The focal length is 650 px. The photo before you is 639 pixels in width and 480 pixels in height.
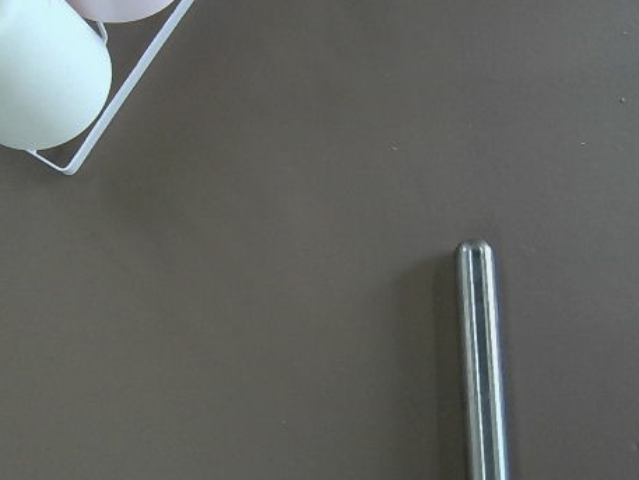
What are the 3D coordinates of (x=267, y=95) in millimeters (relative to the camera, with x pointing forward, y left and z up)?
(414, 33, 93)

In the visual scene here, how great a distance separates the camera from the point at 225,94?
41.2 centimetres

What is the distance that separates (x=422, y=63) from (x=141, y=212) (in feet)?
0.674

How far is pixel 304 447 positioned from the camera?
397mm

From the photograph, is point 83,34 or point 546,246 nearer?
point 83,34

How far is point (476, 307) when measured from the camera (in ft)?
1.299

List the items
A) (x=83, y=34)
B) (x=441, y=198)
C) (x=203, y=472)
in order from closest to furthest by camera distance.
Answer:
1. (x=83, y=34)
2. (x=203, y=472)
3. (x=441, y=198)

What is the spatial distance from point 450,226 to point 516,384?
4.15 inches

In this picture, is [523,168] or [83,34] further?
[523,168]

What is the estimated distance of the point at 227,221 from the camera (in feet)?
1.328

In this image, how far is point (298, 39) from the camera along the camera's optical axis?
1.377 feet

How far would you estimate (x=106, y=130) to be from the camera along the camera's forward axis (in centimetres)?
40.3

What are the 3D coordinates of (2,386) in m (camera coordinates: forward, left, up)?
(0.383, 0.189, -0.088)

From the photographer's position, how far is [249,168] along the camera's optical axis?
1.342ft

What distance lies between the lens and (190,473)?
1.277ft

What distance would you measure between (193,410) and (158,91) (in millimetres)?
200

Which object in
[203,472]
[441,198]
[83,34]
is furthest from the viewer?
[441,198]

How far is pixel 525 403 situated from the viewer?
1.353ft

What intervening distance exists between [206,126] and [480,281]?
0.195 m

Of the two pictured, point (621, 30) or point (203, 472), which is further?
point (621, 30)

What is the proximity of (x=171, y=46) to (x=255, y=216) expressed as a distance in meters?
0.123

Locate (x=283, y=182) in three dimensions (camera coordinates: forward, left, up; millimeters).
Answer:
(410, 23, 36)

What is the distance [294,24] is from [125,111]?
0.123 meters
